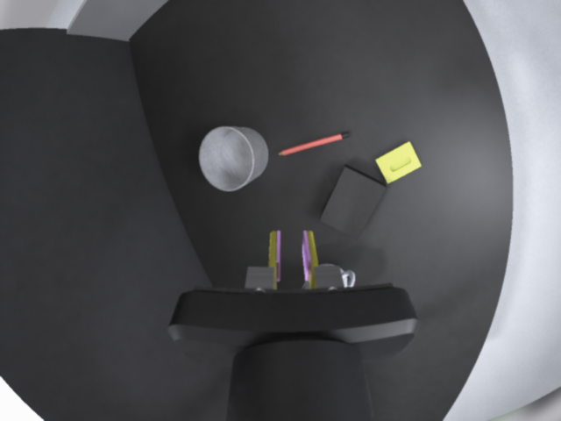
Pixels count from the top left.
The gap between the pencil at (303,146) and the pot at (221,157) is 1.8 cm.
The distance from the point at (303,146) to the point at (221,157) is 16.7 cm.
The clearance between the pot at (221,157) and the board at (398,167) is 18.7 cm.
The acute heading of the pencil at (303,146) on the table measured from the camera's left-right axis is 19 deg.
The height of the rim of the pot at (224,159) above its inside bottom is 6.0 cm.
